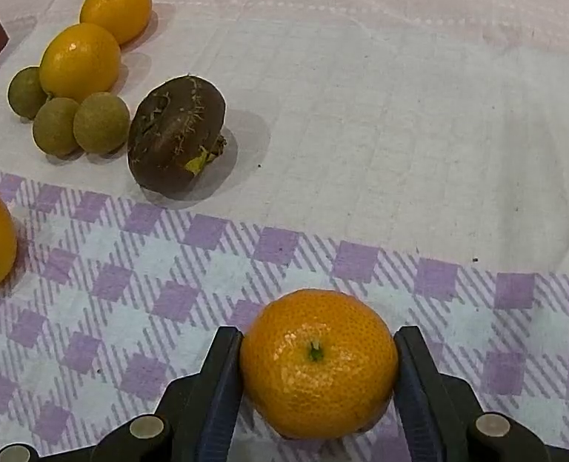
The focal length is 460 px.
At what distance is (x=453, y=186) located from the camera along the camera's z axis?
149 mm

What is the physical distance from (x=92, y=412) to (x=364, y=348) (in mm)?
87

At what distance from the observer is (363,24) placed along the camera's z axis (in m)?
0.200

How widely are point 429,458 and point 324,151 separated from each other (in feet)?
0.376

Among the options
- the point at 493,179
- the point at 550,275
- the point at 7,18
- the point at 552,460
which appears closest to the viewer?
the point at 552,460

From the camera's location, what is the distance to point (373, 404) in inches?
3.95

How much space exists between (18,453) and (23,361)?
79mm

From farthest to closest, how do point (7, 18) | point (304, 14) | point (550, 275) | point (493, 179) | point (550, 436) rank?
point (7, 18)
point (304, 14)
point (493, 179)
point (550, 275)
point (550, 436)

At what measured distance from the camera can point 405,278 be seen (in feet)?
0.445

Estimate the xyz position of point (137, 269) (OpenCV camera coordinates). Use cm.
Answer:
(-5.0, 1.3, 14.9)

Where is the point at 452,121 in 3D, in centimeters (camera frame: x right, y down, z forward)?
(6.4, -4.2, 16.4)

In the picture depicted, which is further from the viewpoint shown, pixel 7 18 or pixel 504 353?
pixel 7 18

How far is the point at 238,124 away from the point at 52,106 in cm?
8.0

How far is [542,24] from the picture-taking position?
7.45 inches

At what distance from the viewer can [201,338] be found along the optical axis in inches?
5.30

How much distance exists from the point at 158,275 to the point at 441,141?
11.1 cm

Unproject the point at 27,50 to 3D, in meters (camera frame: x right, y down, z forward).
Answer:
(-0.161, -0.109, 0.234)

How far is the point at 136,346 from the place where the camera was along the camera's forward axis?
0.135 m

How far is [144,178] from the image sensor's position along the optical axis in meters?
0.150

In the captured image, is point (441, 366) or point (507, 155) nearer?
point (441, 366)

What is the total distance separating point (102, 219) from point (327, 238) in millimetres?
84

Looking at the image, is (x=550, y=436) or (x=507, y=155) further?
(x=507, y=155)

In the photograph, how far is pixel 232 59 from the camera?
0.197 m
